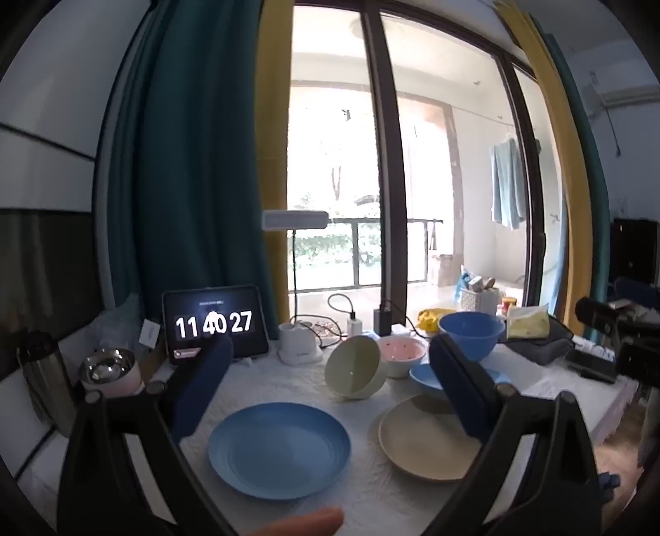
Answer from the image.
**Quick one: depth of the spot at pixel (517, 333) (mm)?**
The depth of the spot at pixel (517, 333) is 482 mm.

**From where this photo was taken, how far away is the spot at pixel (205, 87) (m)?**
The z-distance from the camera to the spot at pixel (205, 87) is 0.478 m.

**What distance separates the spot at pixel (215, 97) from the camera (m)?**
The camera is separated from the spot at pixel (215, 97) by 0.486 m.

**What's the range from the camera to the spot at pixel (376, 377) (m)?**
Looking through the camera, the spot at pixel (376, 377) is about 0.374 m away.

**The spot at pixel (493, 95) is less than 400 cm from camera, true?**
Yes.

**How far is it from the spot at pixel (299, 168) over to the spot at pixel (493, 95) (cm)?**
A string stretched from the spot at pixel (299, 168) to the spot at pixel (493, 95) would measure 236.8 cm.

